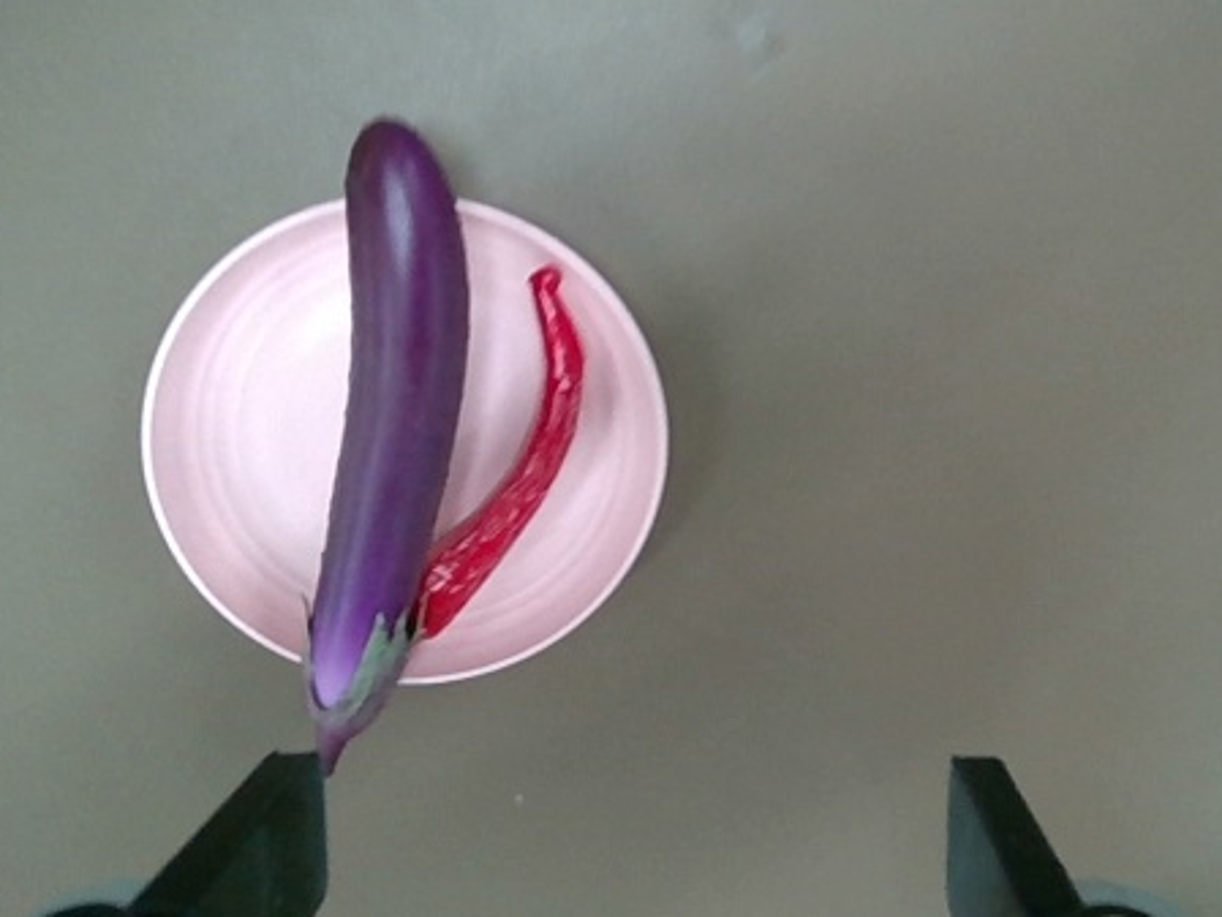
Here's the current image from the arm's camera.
If someone viewed this photo upside down, would the purple eggplant look lower than the thin curved red chili pepper at pixel (477, 542) to them?
=> yes
Is the part of the matte pale pink plate at pixel (249, 379) lost if only the left half of the frame is kept?
=> no
